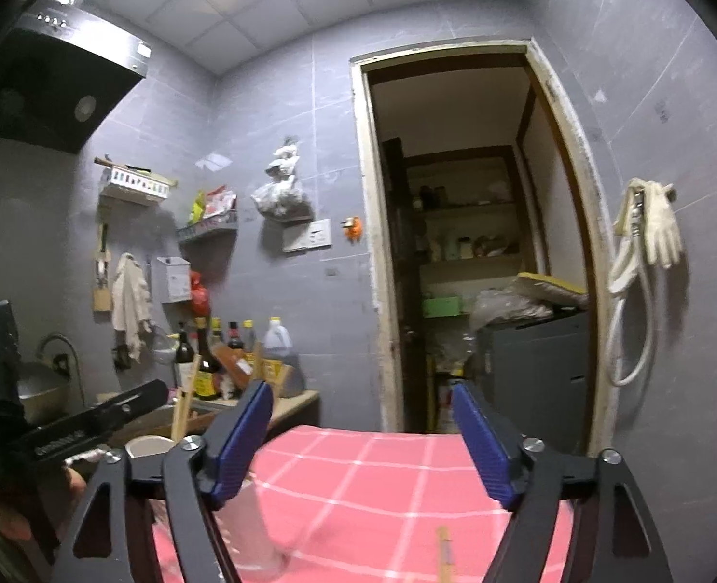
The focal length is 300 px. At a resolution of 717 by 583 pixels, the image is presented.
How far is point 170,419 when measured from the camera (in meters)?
0.746

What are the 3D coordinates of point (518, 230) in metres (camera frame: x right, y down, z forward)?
(1.144, -0.449, 1.883)

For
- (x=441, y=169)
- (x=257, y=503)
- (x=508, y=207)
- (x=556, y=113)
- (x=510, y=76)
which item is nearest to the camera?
(x=257, y=503)

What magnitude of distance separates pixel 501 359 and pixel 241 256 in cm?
107.4

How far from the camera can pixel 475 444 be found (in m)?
0.088

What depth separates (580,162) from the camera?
68.1 centimetres

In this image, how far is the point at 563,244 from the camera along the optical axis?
130.8 centimetres

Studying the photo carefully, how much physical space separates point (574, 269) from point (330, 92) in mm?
1371

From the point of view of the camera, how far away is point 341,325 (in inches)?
35.71

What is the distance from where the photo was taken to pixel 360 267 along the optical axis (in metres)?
0.895

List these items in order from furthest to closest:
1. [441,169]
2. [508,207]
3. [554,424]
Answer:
[441,169]
[508,207]
[554,424]

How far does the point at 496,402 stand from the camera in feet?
3.469

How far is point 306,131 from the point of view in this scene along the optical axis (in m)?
0.970

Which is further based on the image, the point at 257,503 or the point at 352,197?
the point at 352,197

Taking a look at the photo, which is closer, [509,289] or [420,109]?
[509,289]

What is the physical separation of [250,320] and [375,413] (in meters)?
0.540

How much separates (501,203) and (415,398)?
1.433m

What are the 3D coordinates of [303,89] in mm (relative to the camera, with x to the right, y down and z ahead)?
(-220, -824, 987)

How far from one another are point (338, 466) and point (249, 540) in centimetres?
23.7

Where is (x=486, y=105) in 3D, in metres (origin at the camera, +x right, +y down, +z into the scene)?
(0.835, -1.232, 1.540)

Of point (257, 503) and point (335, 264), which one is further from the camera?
point (335, 264)

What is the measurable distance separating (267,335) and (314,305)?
0.597 ft

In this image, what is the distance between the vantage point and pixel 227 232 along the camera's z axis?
1.044 metres
